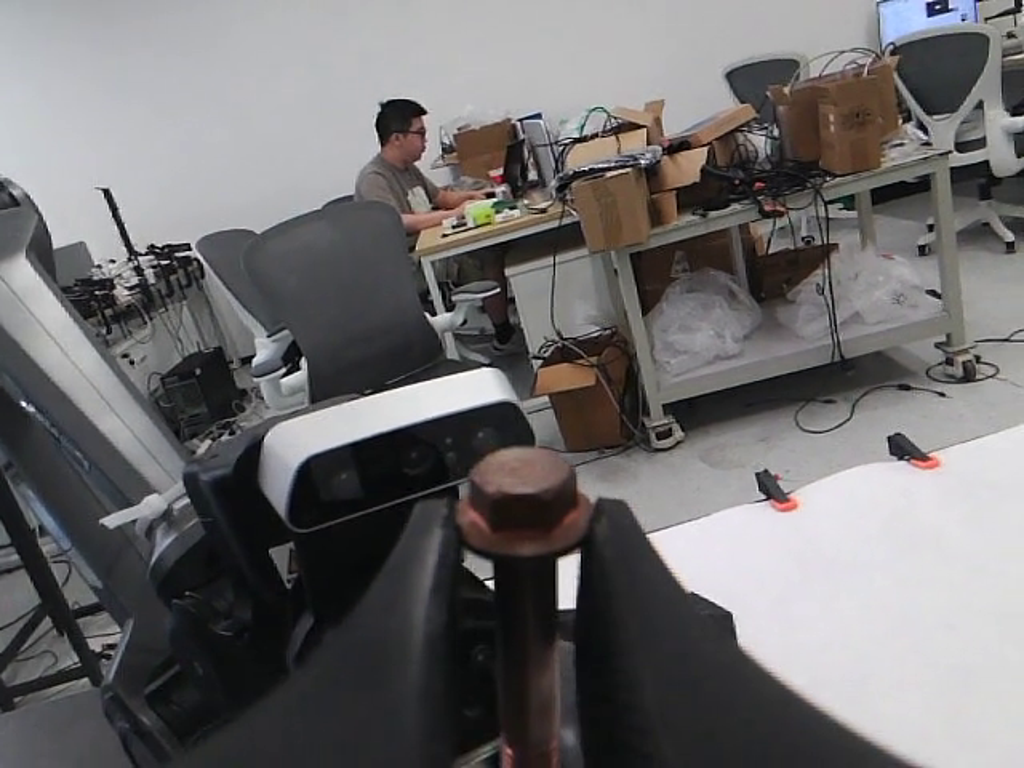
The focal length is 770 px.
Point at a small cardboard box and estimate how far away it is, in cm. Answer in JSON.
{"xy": [482, 148], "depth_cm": 452.3}
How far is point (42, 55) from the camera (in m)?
4.41
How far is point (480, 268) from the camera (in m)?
3.55
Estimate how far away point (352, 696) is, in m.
0.07
